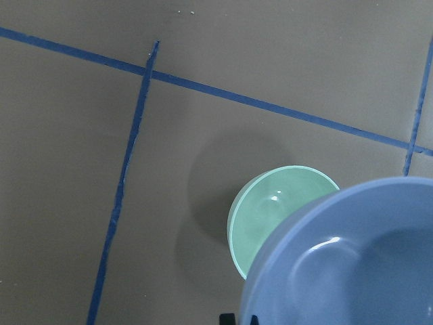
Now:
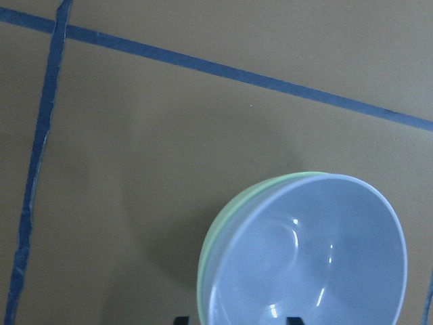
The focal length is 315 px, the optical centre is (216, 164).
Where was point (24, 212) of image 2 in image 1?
[119, 184]
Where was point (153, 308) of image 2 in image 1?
[195, 252]
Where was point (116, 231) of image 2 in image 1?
[174, 200]
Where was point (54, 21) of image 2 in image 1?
[145, 68]
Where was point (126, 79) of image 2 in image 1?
[185, 104]
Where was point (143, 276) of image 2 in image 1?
[189, 231]
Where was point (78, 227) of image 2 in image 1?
[151, 196]
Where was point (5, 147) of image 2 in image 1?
[111, 144]
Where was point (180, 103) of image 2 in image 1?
[217, 120]
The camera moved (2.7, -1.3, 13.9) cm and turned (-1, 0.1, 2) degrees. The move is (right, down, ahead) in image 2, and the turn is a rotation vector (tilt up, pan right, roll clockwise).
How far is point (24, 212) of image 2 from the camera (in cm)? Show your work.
Same point in image 1: (119, 184)
Lens distortion: small
Without the rotation = (119, 184) rotated by (1, -0.1, -2) degrees = (119, 182)
Shift in x = 119 - 24 = 95 px
Pixels from centre = 119 - 216 = -97 px
Depth = (focal length * move right - pixels from centre * move ahead) / shift = (315 * 2.7 - (-97) * 13.9) / 95 = (850.5 - (-1348.3)) / 95 = 2198.8 / 95 = 23.1 cm
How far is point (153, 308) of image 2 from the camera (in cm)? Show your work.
Same point in image 1: (195, 252)
Lens distortion: small
Without the rotation = (195, 252) rotated by (1, -0.1, -2) degrees = (198, 247)
Shift in y = 247 - 308 = -61 px
Pixels from centre = 247 - 164 = 83 px
Depth = (focal length * move down - pixels from centre * move ahead) / shift = (315 * (-1.3) - 83 * 13.9) / (-61) = (-409.5 - 1153.7) / (-61) = -1563.2 / (-61) = 25.6 cm
